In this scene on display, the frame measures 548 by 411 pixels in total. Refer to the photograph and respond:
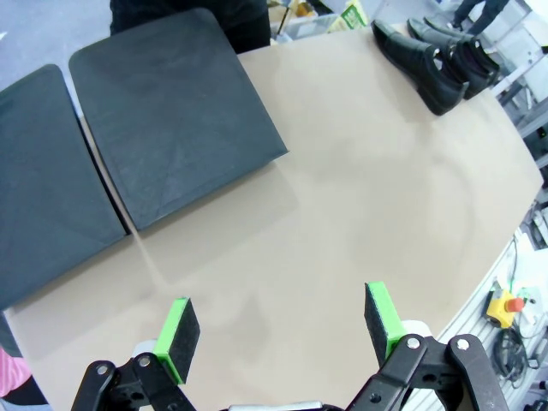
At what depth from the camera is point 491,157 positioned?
2.014ft

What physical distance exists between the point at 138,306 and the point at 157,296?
3.0 cm

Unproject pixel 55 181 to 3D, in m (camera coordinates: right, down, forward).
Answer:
(-0.252, -0.034, 0.293)

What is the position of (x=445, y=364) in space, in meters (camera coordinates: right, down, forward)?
(0.056, 0.051, 0.083)

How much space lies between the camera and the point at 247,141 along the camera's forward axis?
0.383m

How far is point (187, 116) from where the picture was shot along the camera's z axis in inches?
14.08

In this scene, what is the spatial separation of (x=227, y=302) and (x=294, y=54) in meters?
0.455

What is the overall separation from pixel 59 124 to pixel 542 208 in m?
3.041

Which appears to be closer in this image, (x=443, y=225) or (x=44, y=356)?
(x=44, y=356)

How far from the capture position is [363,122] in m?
0.531

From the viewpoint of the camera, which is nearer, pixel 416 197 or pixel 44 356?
pixel 44 356

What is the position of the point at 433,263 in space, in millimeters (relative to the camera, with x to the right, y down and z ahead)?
(270, 90, 481)

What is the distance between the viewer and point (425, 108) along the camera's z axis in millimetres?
594

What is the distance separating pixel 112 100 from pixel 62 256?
19.2 centimetres

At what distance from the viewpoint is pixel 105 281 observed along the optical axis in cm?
35.3

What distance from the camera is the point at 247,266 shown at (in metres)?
0.406

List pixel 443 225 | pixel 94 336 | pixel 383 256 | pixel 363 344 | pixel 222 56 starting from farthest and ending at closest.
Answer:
pixel 443 225, pixel 383 256, pixel 363 344, pixel 222 56, pixel 94 336

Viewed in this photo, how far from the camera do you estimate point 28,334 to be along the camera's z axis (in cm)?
29.8

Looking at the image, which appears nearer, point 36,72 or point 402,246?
point 36,72

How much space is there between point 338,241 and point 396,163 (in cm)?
19.1

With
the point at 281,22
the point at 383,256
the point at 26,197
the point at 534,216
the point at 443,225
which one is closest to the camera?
the point at 26,197

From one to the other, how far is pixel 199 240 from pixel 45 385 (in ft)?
1.007

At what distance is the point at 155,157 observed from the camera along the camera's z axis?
1.117ft
